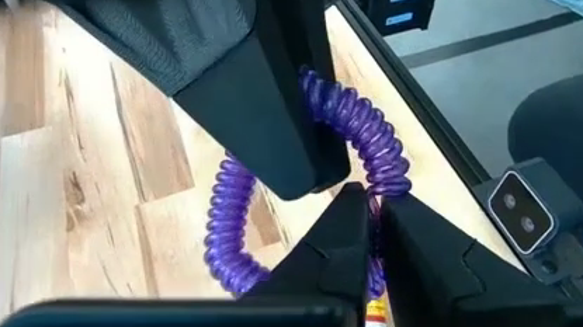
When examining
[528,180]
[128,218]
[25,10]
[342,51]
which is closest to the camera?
[528,180]

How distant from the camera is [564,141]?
27.38 inches

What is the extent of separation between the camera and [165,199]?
33.3cm

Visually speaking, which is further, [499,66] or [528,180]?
[499,66]

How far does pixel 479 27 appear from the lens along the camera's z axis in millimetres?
1761

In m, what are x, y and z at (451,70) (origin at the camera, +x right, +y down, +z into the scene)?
(0.591, -0.342, 1.617)

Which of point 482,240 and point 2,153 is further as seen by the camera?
point 2,153

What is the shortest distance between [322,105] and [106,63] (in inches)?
14.63

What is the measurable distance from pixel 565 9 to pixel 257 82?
7.199 feet

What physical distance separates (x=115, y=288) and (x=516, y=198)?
0.255 metres

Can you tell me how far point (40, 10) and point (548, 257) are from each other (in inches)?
20.11

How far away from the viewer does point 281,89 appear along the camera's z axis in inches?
3.82

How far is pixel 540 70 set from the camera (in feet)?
5.269

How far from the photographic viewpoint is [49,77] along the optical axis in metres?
0.414

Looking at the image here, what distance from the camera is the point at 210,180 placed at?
1.119ft

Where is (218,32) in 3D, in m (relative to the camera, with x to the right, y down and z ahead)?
(-0.015, -0.028, 0.097)

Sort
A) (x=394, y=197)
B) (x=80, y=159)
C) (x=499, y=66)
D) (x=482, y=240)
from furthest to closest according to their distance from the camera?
(x=499, y=66)
(x=80, y=159)
(x=482, y=240)
(x=394, y=197)

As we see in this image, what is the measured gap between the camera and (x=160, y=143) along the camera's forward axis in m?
0.364

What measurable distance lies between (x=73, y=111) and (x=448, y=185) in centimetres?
30.7

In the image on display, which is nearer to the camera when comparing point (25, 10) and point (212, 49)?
point (212, 49)

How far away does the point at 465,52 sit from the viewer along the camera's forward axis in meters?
1.674

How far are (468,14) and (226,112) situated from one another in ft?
6.456

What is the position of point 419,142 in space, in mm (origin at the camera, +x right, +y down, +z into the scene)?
(101, -17, 353)
